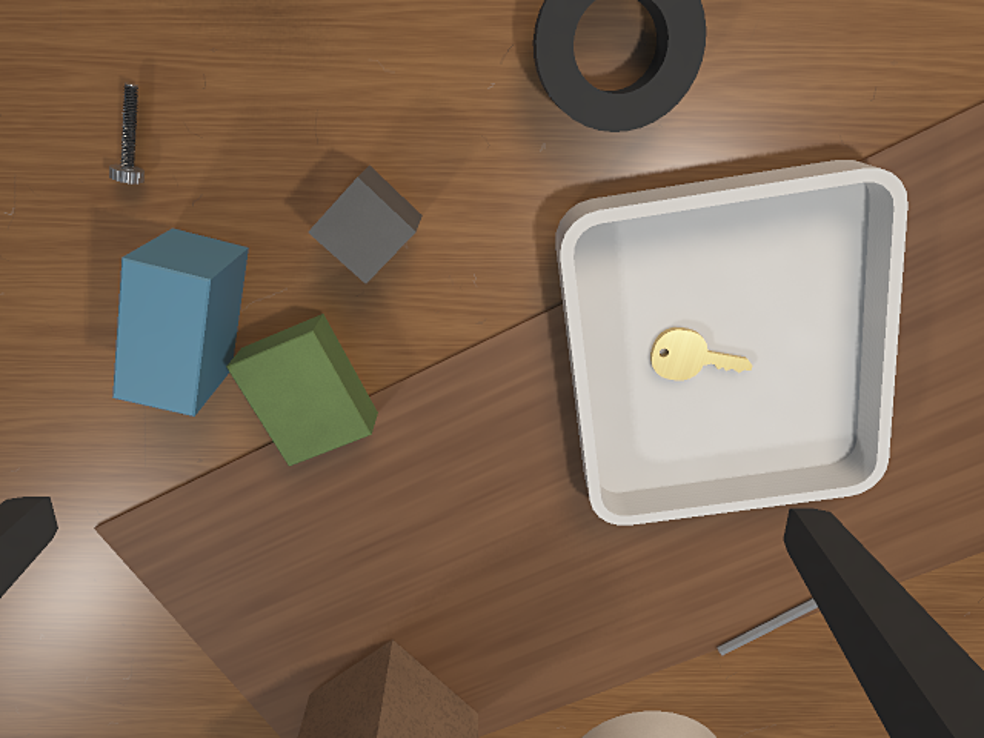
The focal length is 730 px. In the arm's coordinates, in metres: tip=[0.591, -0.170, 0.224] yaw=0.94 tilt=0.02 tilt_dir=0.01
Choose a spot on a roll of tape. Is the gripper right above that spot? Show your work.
Roll of tape: pixel (640, 94)
Where the gripper would land: (464, 208)
Offset right in the picture ≈ 0.062 m
Offset up in the picture ≈ 0.044 m
Picture right, in the arm's axes = (cos(yaw), sin(yaw)) = (cos(0.94), sin(0.94)) = (0.590, 0.808)
Picture up, in the arm's axes = (-sin(yaw), cos(yaw)) = (-0.808, 0.590)
Move = offset right × picture right + offset up × picture up = 0.062 × (0.590, 0.808) + 0.044 × (-0.808, 0.590) = (0.001, 0.076) m
Goal = tip + move = (0.591, -0.170) + (0.001, 0.076) = (0.592, -0.094) m
Length of the move = √(0.001² + 0.076²) = 0.076 m
Lined up (within 0.02 m)? 0.076 ≥ 0.02, so no
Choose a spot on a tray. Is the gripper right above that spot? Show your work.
Tray: pixel (752, 303)
Where the gripper would land: (464, 208)
Offset right in the picture ≈ 0.118 m
Offset up in the picture ≈ -0.036 m
Picture right, in the arm's axes = (cos(yaw), sin(yaw)) = (cos(0.94), sin(0.94)) = (0.590, 0.808)
Picture up, in the arm's axes = (-sin(yaw), cos(yaw)) = (-0.808, 0.590)
Move = offset right × picture right + offset up × picture up = 0.118 × (0.590, 0.808) + (-0.036) × (-0.808, 0.590) = (0.099, 0.074) m
Goal = tip + move = (0.591, -0.170) + (0.099, 0.074) = (0.690, -0.096) m
Length of the move = √(0.099² + 0.074²) = 0.124 m
Lined up (within 0.02 m)? 0.124 ≥ 0.02, so no
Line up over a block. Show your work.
Block: pixel (366, 225)
Where the gripper would land: (464, 208)
Offset right in the picture ≈ -0.034 m
Offset up in the picture ≈ 0.000 m
Picture right, in the arm's axes = (cos(yaw), sin(yaw)) = (cos(0.94), sin(0.94)) = (0.590, 0.808)
Picture up, in the arm's axes = (-sin(yaw), cos(yaw)) = (-0.808, 0.590)
Move = offset right × picture right + offset up × picture up = -0.034 × (0.590, 0.808) + 0.000 × (-0.808, 0.590) = (-0.020, -0.027) m
Goal = tip + move = (0.591, -0.170) + (-0.020, -0.027) = (0.571, -0.197) m
Length of the move = √((-0.020)² + (-0.027)²) = 0.034 m
Lined up to begin with (within 0.02 m)? 0.034 ≥ 0.02, so no
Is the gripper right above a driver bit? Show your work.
Driver bit: pixel (767, 626)
Where the gripper would land: (464, 208)
Offset right in the picture ≈ 0.152 m
Offset up in the picture ≈ -0.208 m
Picture right, in the arm's axes = (cos(yaw), sin(yaw)) = (cos(0.94), sin(0.94)) = (0.590, 0.808)
Picture up, in the arm's axes = (-sin(yaw), cos(yaw)) = (-0.808, 0.590)
Move = offset right × picture right + offset up × picture up = 0.152 × (0.590, 0.808) + (-0.208) × (-0.808, 0.590) = (0.258, 0.000) m
Goal = tip + move = (0.591, -0.170) + (0.258, 0.000) = (0.849, -0.170) m
Length of the move = √(0.258² + 0.000²) = 0.258 m
Lined up (within 0.02 m)? 0.258 ≥ 0.02, so no
